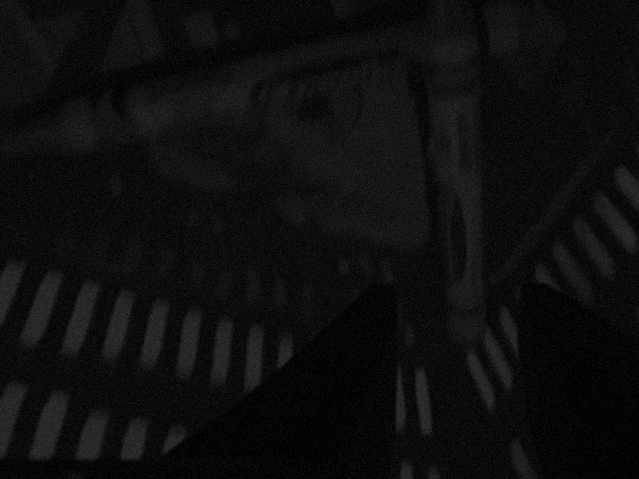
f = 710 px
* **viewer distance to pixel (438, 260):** 14.9 cm.
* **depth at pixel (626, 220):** 13.9 cm.
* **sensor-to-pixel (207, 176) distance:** 13.5 cm.
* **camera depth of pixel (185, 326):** 15.6 cm.
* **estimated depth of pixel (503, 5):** 11.2 cm.
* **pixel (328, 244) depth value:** 14.6 cm.
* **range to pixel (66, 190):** 13.5 cm.
